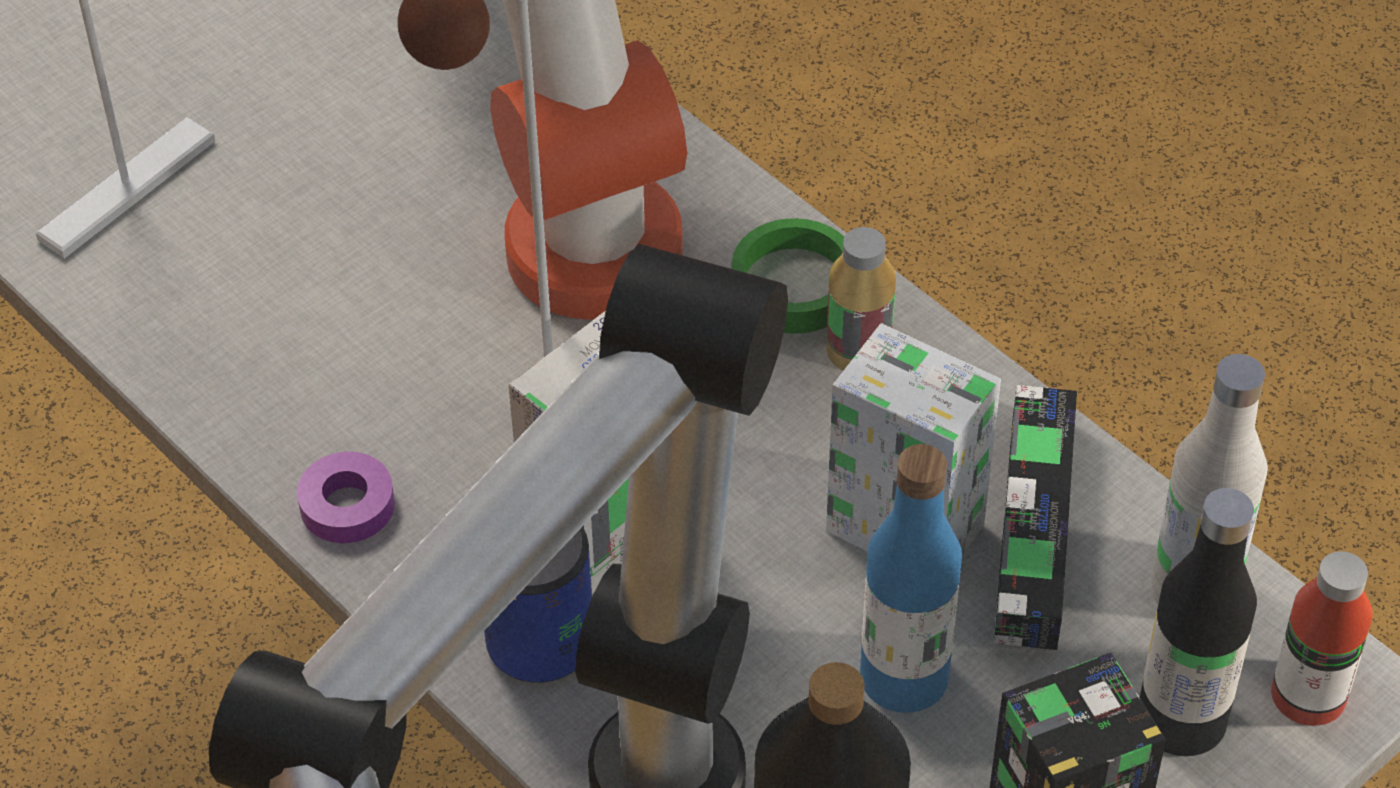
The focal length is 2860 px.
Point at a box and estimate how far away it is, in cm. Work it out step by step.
Location: (901, 414)
Edges: (830, 432), (992, 451)
Span in pixels = sqrt((992 - 830)**2 + (451 - 432)**2) = 163 px
Actual span ~ 11.0 cm
Depth = focal length * actual span / span in pixels = 2860 * 11.0 / 163 = 193.0 cm
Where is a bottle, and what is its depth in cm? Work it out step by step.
Location: (1323, 642)
Edges: (1287, 627), (1362, 648)
Span in pixels = sqrt((1362 - 1287)**2 + (648 - 627)**2) = 78 px
Actual span ~ 4.9 cm
Depth = focal length * actual span / span in pixels = 2860 * 4.9 / 78 = 179.7 cm
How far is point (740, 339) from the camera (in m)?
1.553
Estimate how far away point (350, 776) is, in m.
1.545
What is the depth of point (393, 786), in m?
2.877
